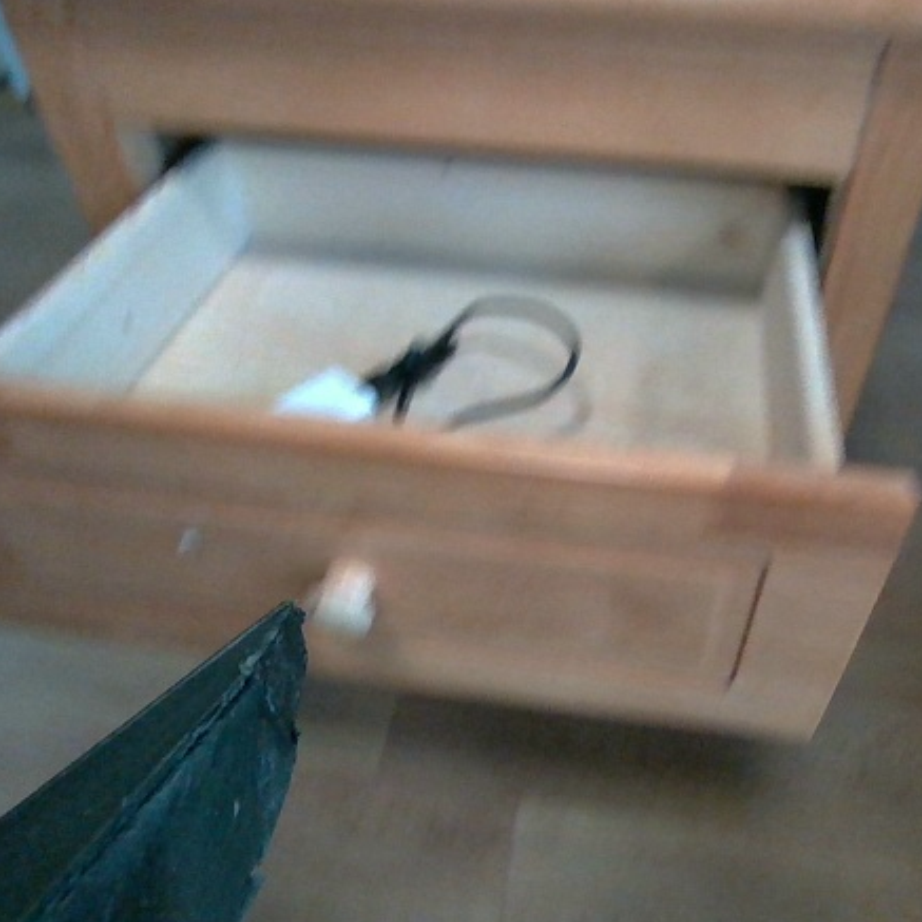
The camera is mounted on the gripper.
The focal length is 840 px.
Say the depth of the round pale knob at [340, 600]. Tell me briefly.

0.29 m.

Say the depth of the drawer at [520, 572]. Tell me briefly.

0.29 m.

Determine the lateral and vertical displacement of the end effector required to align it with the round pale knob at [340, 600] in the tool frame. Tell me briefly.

Go 0.09 m left and 0.13 m down.

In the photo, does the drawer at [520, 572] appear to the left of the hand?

yes

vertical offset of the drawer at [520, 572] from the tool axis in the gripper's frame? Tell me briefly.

Go 0.12 m down.

